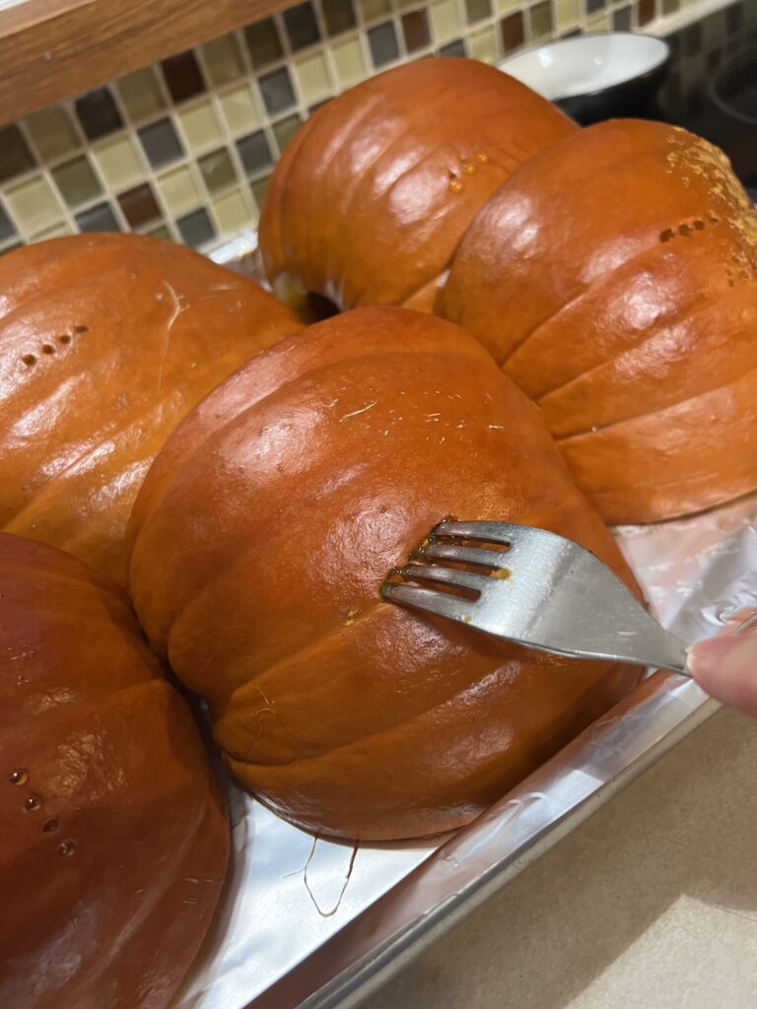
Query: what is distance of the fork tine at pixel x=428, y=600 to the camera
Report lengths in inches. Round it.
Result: 16
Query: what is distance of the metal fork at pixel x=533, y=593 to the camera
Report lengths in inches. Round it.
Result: 15
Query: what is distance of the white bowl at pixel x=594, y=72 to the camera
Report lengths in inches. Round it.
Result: 31
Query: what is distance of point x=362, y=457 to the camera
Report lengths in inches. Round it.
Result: 16
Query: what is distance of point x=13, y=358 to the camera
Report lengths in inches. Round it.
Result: 19
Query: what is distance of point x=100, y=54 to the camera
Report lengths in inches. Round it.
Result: 25
